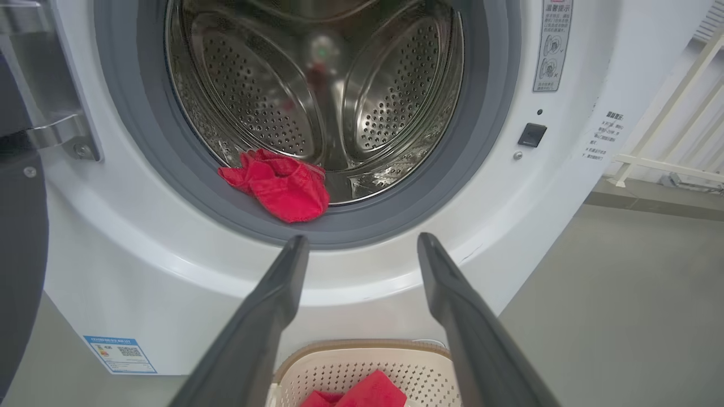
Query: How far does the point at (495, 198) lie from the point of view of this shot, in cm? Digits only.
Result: 31.3
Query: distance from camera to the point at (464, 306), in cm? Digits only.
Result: 7.2
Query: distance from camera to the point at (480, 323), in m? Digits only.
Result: 0.067
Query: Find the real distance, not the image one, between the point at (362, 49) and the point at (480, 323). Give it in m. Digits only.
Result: 0.556
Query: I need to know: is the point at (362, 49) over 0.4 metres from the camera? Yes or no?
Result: Yes
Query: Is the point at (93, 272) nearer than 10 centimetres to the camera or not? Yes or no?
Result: No
